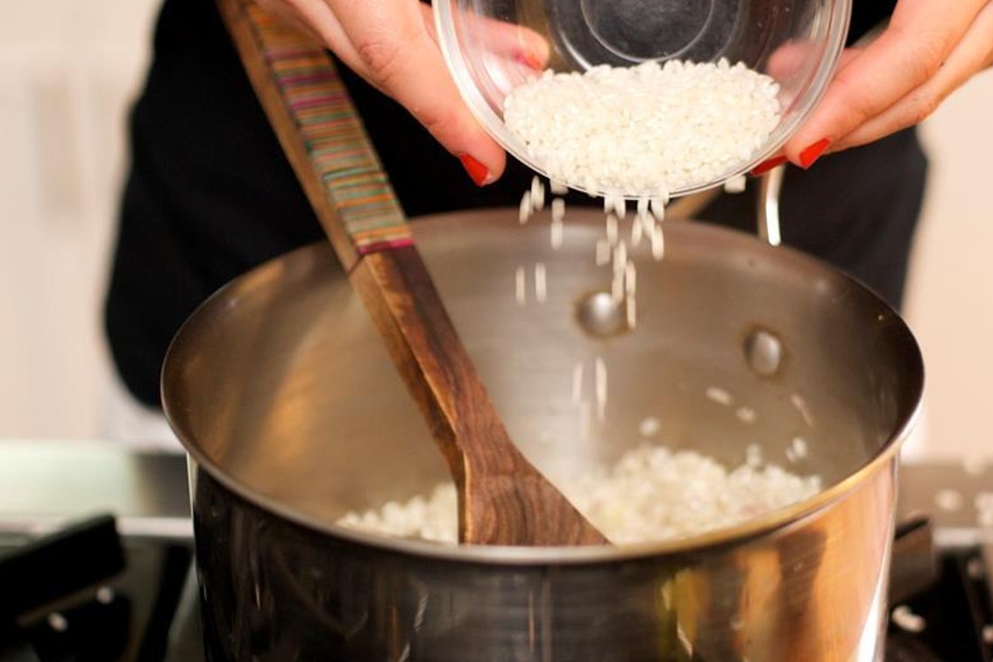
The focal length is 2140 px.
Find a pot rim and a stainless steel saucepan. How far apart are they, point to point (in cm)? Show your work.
Pot rim: pixel (543, 554), depth ≈ 50.4 cm
Stainless steel saucepan: pixel (545, 614), depth ≈ 51.4 cm
Offset across the image ≈ 1.5 cm
Depth offset = 51.4 - 50.4 = 1.0 cm
Total distance = sqrt(offset across the image^2 + depth offset^2) = sqrt(1.5^2 + 1.0^2) = 1.8 cm
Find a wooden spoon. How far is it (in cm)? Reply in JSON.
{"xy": [396, 280], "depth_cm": 64.2}
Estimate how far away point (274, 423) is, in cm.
67.5
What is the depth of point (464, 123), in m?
0.62
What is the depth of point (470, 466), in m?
0.60
